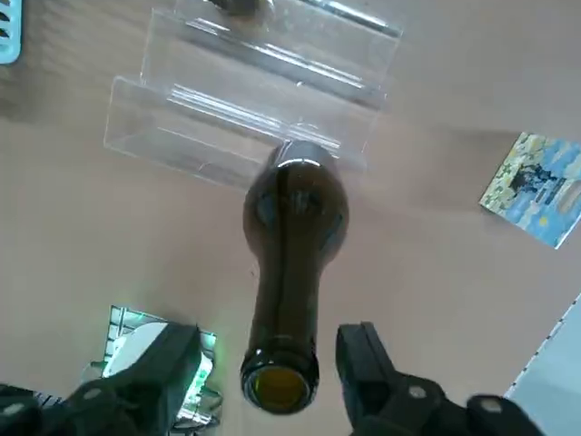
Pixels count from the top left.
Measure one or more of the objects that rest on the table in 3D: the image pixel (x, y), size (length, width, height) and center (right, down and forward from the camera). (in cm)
- brown glass bottle: [296, 214]; [6.8, 6.1, 43.8]; [0.9, -3.5, 32.2] cm

